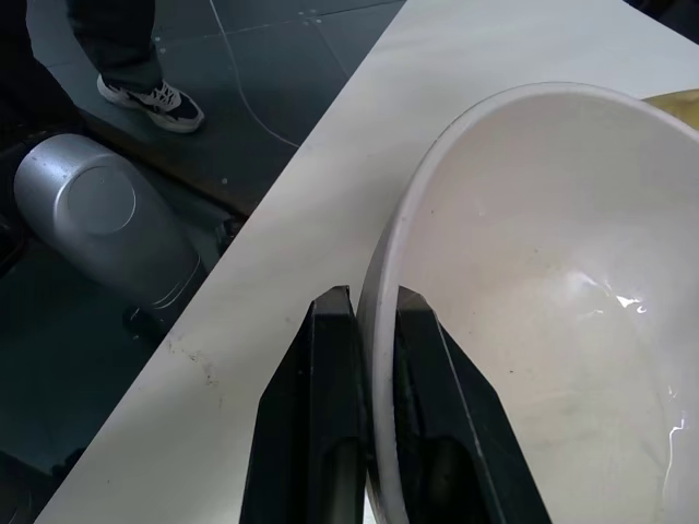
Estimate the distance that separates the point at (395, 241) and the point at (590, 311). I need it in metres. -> They're about 0.108 m apart.
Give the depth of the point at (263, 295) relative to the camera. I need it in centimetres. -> 24.7 cm.
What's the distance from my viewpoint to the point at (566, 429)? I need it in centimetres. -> The depth is 13.5 cm.
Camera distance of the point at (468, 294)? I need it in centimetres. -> 13.2 cm.
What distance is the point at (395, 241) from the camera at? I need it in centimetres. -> Looks like 7.6 cm.
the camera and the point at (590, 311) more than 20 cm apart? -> No
